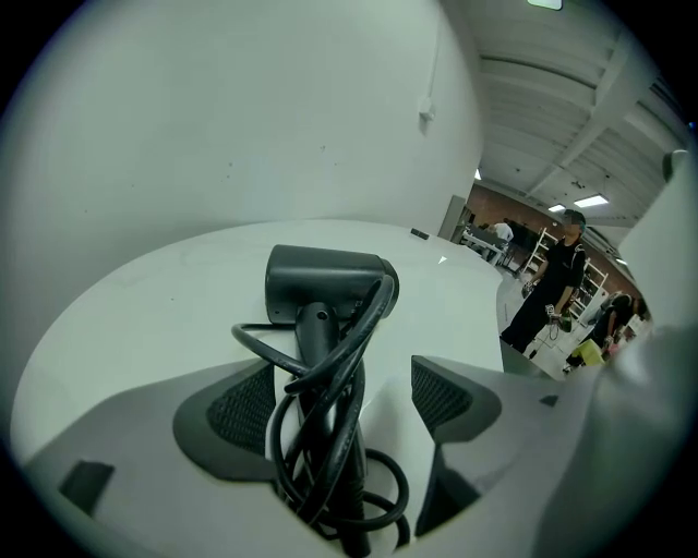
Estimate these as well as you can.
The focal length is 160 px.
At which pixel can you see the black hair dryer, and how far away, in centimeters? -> (327, 290), 14.5 centimetres
